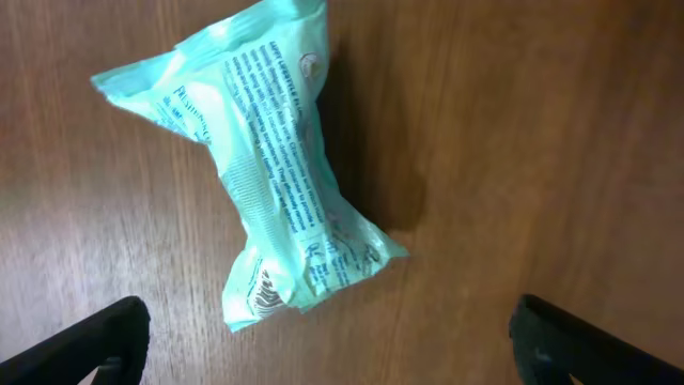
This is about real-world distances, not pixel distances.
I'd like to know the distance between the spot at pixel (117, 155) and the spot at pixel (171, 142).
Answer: 0.026 m.
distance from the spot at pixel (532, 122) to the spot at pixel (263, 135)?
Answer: 0.115 m.
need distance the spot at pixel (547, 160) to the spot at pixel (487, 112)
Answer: 0.036 m.
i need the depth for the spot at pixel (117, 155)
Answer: 0.154 m.
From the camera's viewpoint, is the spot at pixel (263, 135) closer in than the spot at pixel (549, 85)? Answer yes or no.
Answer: Yes.
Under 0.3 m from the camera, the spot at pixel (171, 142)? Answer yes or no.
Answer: Yes.
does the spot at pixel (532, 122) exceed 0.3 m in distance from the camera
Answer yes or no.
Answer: No.
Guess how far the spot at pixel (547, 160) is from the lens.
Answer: 0.153 m.
